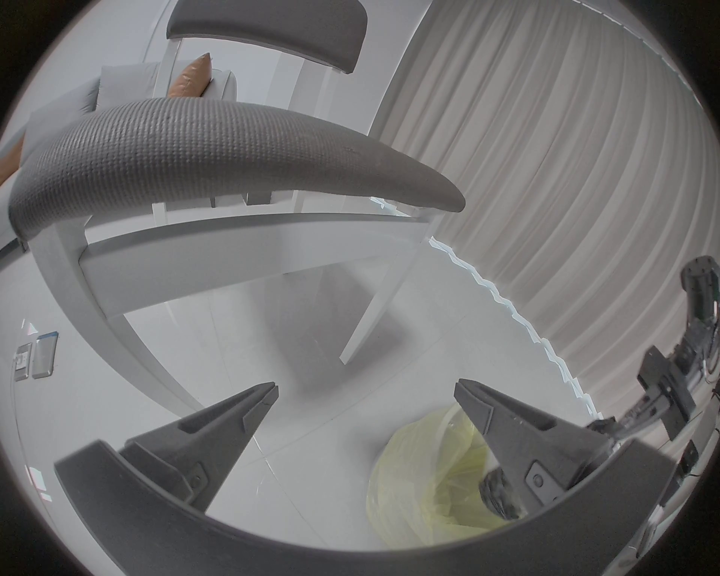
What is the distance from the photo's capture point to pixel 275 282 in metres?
0.596

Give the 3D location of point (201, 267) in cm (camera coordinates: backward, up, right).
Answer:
(-8.9, 1.2, -8.8)

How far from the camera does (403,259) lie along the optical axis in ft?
0.924

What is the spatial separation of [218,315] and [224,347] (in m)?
0.097

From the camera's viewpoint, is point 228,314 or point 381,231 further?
point 228,314

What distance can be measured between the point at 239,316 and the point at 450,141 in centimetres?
174.7

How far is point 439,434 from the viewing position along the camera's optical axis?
192 mm

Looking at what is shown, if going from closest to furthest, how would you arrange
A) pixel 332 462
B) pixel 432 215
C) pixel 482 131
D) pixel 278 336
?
pixel 432 215 < pixel 332 462 < pixel 278 336 < pixel 482 131

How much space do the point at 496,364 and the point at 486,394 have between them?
2.791 ft

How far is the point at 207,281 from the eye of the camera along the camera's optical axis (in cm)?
9.8

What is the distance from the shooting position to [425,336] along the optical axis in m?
0.660

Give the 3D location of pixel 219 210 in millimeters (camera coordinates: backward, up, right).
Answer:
(-772, 382, -680)

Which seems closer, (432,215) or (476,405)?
(476,405)

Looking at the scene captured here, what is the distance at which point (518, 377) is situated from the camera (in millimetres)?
675

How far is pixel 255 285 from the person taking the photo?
55.9 cm

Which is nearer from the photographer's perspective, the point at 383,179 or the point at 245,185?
the point at 245,185

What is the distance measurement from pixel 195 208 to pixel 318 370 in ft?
3.138

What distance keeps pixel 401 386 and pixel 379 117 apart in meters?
2.221

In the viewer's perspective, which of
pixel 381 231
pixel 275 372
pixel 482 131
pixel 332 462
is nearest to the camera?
pixel 381 231

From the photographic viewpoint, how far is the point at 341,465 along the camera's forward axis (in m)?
0.307

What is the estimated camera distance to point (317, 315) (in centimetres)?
56.7

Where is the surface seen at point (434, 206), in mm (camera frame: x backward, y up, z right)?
(-174, 81, 71)

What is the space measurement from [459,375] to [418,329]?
216 millimetres
